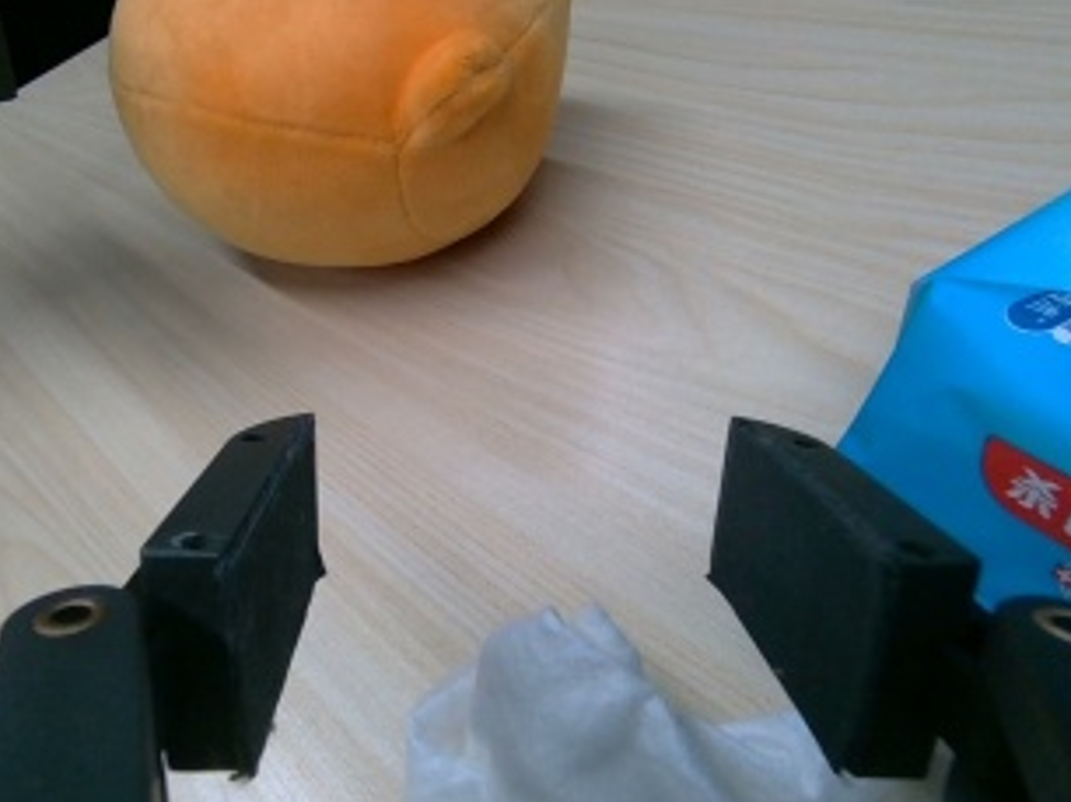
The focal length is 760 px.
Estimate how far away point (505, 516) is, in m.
0.181
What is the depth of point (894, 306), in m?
0.189
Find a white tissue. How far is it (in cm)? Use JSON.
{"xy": [554, 751], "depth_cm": 10.6}
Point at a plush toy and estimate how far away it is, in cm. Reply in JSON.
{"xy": [337, 113], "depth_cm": 19.6}
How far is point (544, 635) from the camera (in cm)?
11.1
